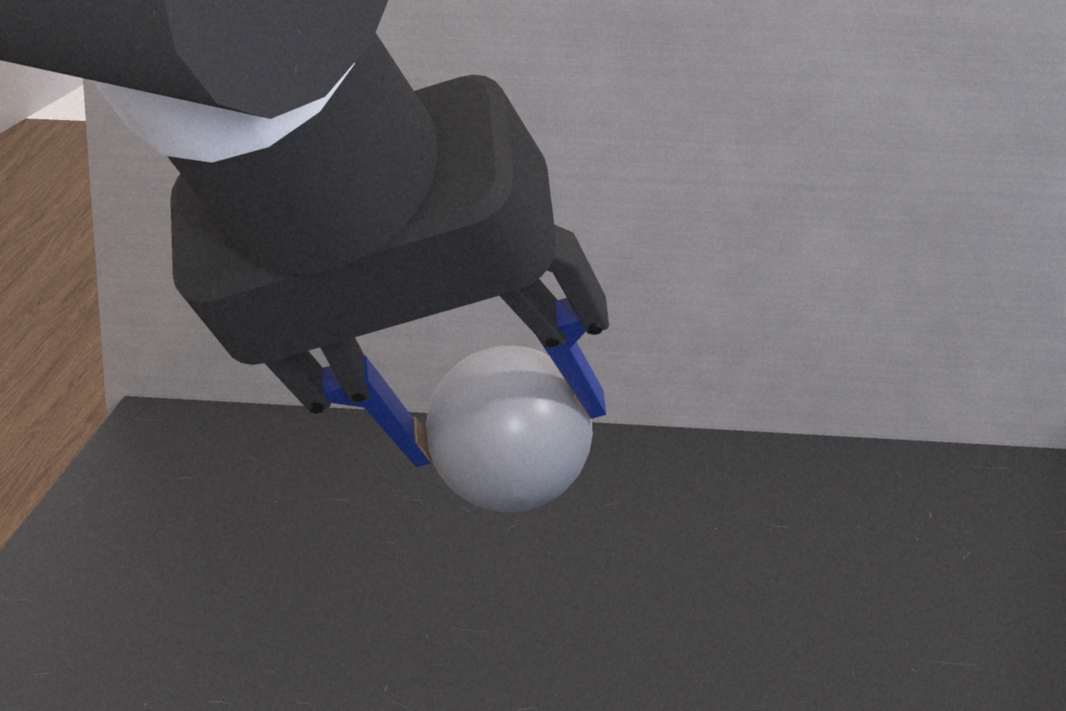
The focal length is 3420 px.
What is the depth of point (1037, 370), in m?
1.892
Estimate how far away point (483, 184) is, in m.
1.024
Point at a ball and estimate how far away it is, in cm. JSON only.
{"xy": [507, 430], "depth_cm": 113.8}
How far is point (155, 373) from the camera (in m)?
1.998
